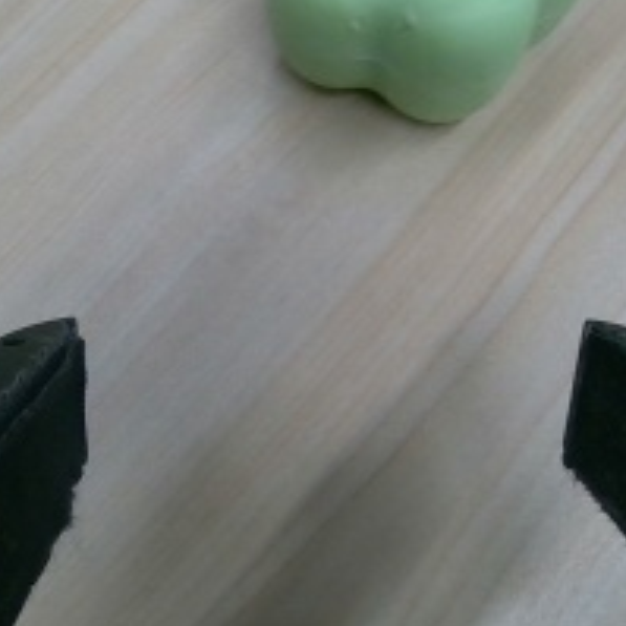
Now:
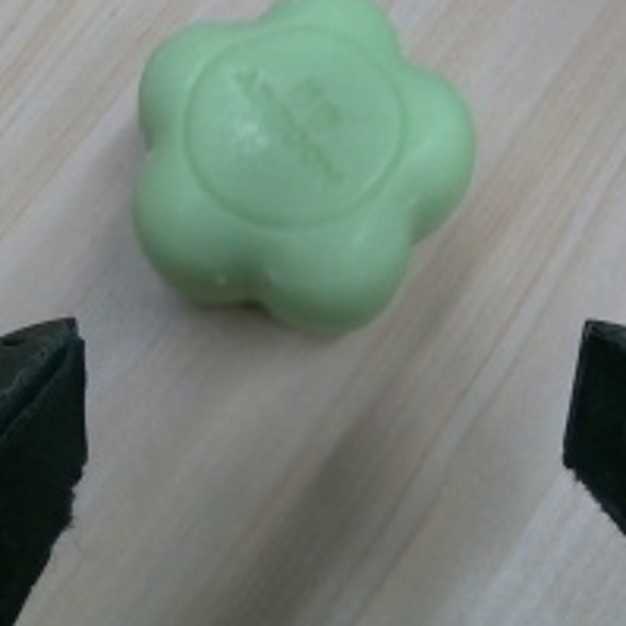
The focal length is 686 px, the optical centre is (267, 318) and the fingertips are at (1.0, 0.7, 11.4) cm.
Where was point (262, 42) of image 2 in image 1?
out of view
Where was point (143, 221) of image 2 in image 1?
out of view
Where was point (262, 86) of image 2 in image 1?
out of view
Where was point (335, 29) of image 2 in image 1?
out of view
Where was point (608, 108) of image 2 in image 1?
out of view
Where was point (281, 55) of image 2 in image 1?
out of view
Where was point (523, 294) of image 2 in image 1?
[624, 111]
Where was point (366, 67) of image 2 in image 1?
out of view
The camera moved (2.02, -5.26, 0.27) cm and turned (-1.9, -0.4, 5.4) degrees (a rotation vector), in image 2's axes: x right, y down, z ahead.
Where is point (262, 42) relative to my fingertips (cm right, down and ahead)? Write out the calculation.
In image 1: out of view, so can't triangulate
Depth ≈ 12.2 cm
Right of the camera = (x - centre x) * depth / focal length = (262 - 267) * 12.2 / 686 = -0.1 cm
Down from the camera = (y - centre y) * depth / focal length = (42 - 318) * 12.2 / 686 = -4.9 cm
Offset = (right, down, depth) - fingertips = (-0.1, -4.9, 12.2) - (1.0, 0.7, 11.4) = (-1.1, -5.6, 0.8) cm
Would closing now pinch that exact spot? no
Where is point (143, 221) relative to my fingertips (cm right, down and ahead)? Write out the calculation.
In image 1: out of view, so can't triangulate
Depth ≈ 12.0 cm
Right of the camera = (x - centre x) * depth / focal length = (143 - 267) * 12.0 / 686 = -2.2 cm
Down from the camera = (y - centre y) * depth / focal length = (221 - 318) * 12.0 / 686 = -1.7 cm
Offset = (right, down, depth) - fingertips = (-2.2, -1.7, 12.0) - (1.0, 0.7, 11.4) = (-3.2, -2.4, 0.6) cm
Would closing now pinch that exact spot? no
